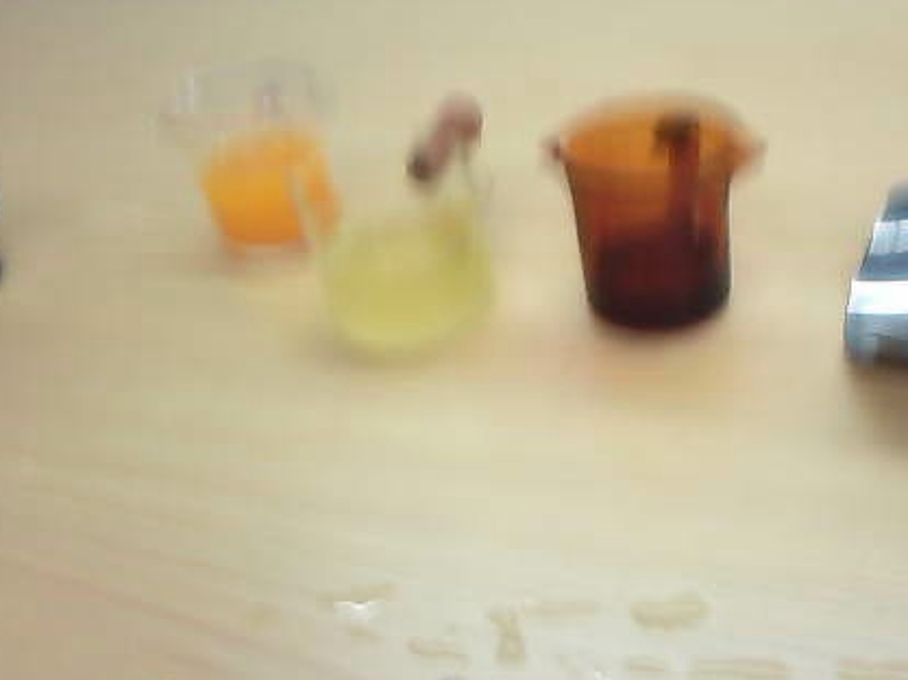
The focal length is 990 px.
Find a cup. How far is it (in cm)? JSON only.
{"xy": [639, 236], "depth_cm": 30.2}
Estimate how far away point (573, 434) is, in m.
0.292
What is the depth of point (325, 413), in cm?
31.3
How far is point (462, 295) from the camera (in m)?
0.340
